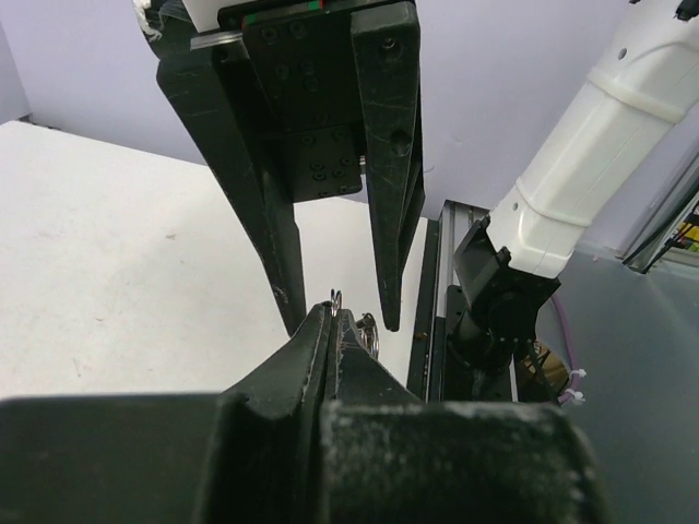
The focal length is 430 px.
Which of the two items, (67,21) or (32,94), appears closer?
(67,21)

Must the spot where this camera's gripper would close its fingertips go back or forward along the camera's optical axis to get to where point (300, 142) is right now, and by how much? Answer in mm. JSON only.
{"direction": "forward", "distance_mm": 42}

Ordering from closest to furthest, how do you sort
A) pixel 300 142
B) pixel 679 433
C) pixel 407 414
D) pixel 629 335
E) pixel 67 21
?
pixel 407 414
pixel 300 142
pixel 679 433
pixel 629 335
pixel 67 21

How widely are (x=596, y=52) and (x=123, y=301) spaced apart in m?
0.62

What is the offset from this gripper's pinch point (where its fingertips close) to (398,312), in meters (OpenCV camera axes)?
(0.027, 0.003, 0.035)

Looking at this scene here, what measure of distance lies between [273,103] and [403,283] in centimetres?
38.8

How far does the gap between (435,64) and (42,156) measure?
58.4 cm

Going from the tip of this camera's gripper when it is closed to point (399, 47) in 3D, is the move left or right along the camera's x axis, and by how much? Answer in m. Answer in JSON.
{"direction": "right", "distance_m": 0.022}

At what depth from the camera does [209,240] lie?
542 millimetres

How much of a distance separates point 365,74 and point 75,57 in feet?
2.36

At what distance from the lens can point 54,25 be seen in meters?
0.64

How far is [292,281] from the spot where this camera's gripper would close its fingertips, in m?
0.04

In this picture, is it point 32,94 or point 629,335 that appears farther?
point 32,94

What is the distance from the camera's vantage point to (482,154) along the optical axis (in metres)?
0.63

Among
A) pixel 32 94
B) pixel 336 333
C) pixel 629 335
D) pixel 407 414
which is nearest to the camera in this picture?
pixel 407 414

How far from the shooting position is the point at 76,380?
37.4cm

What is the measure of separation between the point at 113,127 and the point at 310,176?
26.27 inches

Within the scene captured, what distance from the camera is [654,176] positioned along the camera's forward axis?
23.07 inches

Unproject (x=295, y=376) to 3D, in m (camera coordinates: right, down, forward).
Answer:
(-0.010, 0.022, 0.087)

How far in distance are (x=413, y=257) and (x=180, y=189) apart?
0.35 m

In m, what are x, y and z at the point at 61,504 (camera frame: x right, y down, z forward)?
(-0.020, 0.016, 0.029)

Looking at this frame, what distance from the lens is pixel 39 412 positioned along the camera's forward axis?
0.03 m

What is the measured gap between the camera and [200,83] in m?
0.15

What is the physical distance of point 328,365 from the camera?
9.3 centimetres

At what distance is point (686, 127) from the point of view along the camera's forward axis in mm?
542

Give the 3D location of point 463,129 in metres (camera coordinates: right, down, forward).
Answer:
(0.167, -0.198, 0.615)

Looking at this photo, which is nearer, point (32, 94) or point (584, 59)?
point (584, 59)
